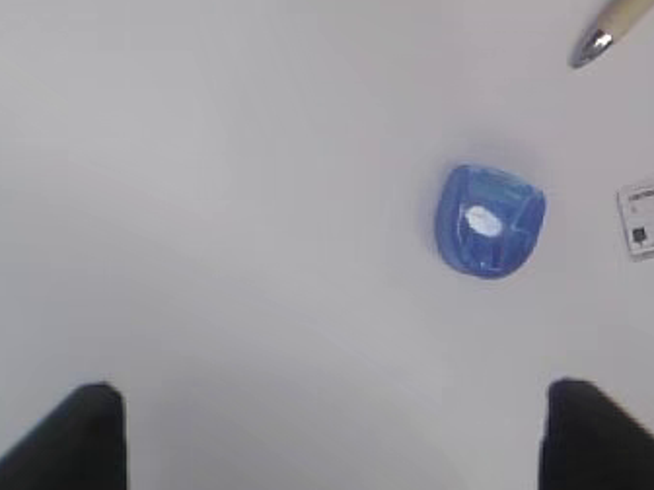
required lateral move for the blue sharpener at x=491, y=222: Right
distance camera to the blue sharpener at x=491, y=222: 351mm
